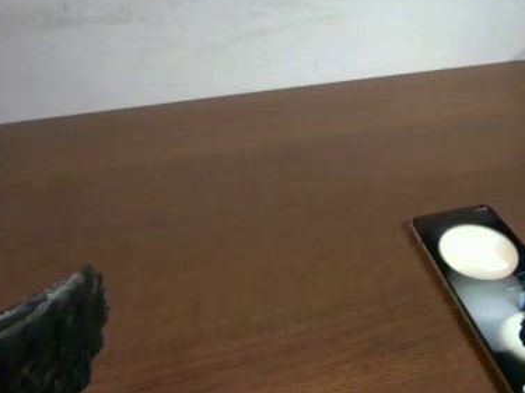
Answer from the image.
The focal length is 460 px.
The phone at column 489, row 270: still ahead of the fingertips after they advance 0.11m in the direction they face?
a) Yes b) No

a)

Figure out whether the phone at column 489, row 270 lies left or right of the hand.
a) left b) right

b)

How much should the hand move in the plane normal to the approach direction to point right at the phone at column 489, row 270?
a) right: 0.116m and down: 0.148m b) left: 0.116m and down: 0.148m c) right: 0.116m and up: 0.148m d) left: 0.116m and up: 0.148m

a)

